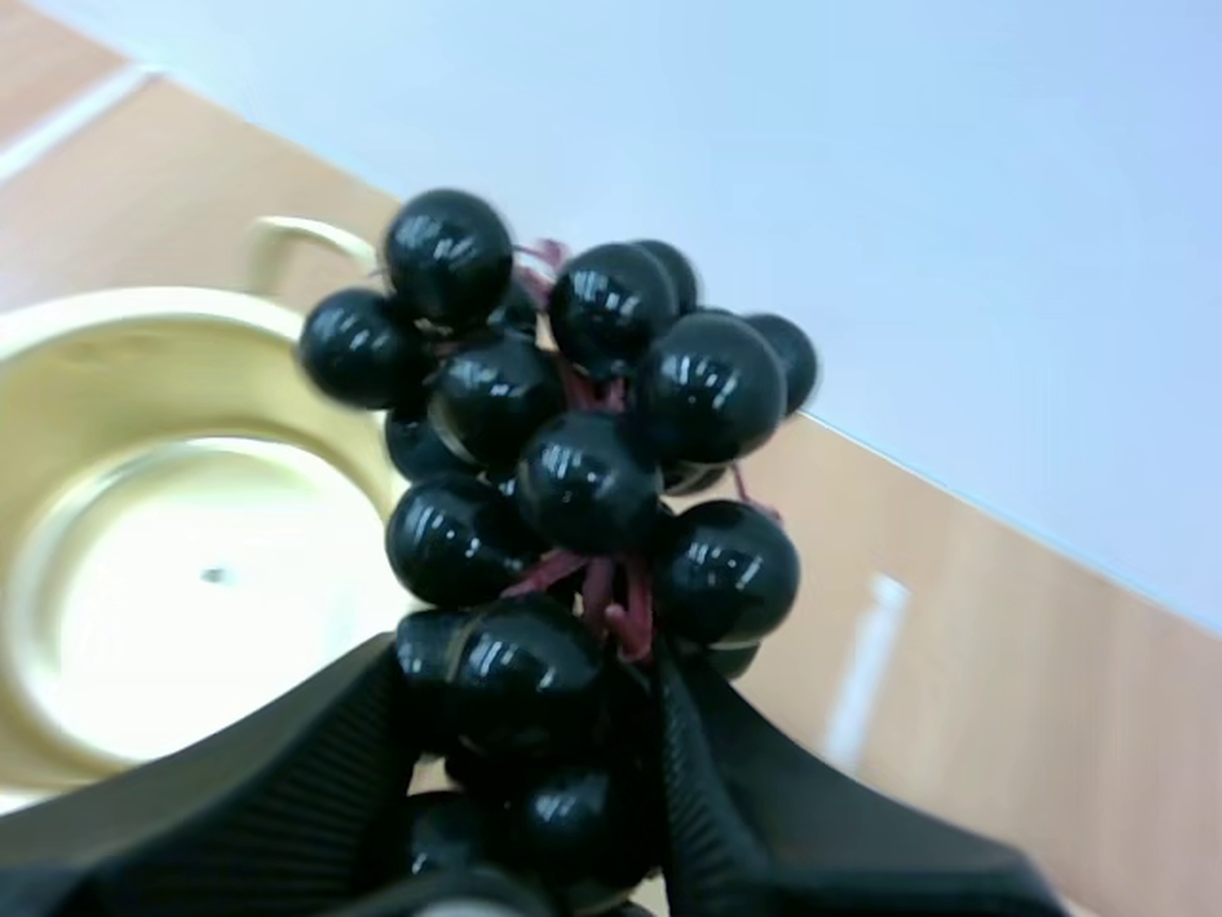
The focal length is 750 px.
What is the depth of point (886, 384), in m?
0.318
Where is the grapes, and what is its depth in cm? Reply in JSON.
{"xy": [573, 457], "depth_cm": 9.9}
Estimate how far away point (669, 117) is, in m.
0.275
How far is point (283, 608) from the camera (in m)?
0.206
